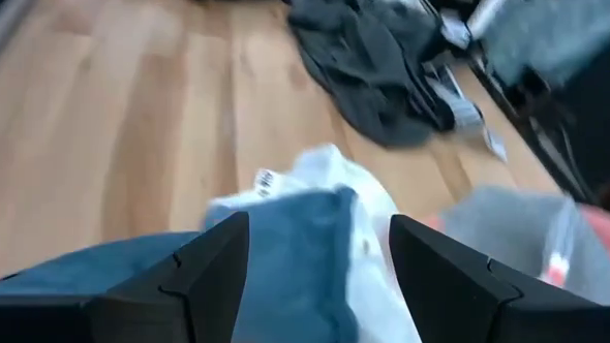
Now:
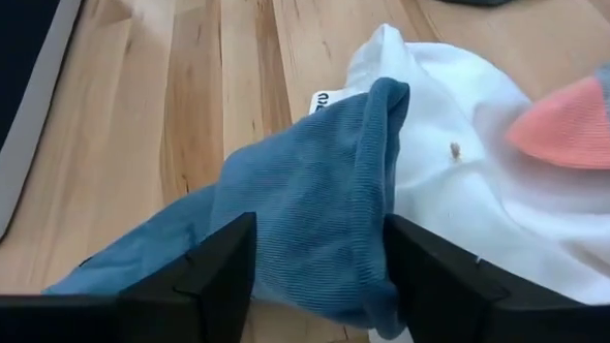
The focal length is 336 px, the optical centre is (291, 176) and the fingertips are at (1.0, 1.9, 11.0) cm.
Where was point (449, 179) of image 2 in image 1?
[360, 266]
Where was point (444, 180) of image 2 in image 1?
[361, 265]
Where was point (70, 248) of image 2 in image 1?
out of view
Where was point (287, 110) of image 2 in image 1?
[236, 177]
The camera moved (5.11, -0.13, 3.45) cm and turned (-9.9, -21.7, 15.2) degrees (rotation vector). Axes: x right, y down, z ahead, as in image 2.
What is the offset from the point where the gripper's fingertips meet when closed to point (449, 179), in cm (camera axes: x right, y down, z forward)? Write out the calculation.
Match in image 1: (360, 266)
Lens distortion: small
Corrected for the turn = (360, 266) rotated by (9.9, 21.7, -15.2) degrees = (524, 174)
Shift in x = 524 - 449 = 75 px
Pixels from centre = 524 - 291 = 233 px
Depth = (focal length * move right - pixels from centre * move ahead) / shift = (336 * 5.11 - 233 * 3.45) / 75 = (1716.96 - 803.85) / 75 = 913.11 / 75 = 12.2 cm
Right of the camera = (x - centre x) * depth / focal length = (449 - 291) * 12.2 / 336 = 5.7 cm
Down from the camera = (y - centre y) * depth / focal length = (179 - 176) * 12.2 / 336 = 0.1 cm
Offset = (right, down, depth) - fingertips = (5.7, 0.1, 12.2) - (1.0, 1.9, 11.0) = (4.7, -1.8, 1.2) cm
Between the fingers? no
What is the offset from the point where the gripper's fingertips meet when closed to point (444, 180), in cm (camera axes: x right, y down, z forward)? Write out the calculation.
Match in image 1: (361, 265)
Lens distortion: small
Corrected for the turn = (361, 265) rotated by (9.9, 21.7, -15.2) degrees = (525, 172)
Shift in x = 525 - 444 = 81 px
Pixels from centre = 525 - 291 = 234 px
Depth = (focal length * move right - pixels from centre * move ahead) / shift = (336 * 5.11 - 234 * 3.45) / 81 = (1716.96 - 807.3) / 81 = 909.66 / 81 = 11.2 cm
Right of the camera = (x - centre x) * depth / focal length = (444 - 291) * 11.2 / 336 = 5.1 cm
Down from the camera = (y - centre y) * depth / focal length = (180 - 176) * 11.2 / 336 = 0.1 cm
Offset = (right, down, depth) - fingertips = (5.1, 0.1, 11.2) - (1.0, 1.9, 11.0) = (4.1, -1.8, 0.2) cm
Between the fingers? maybe
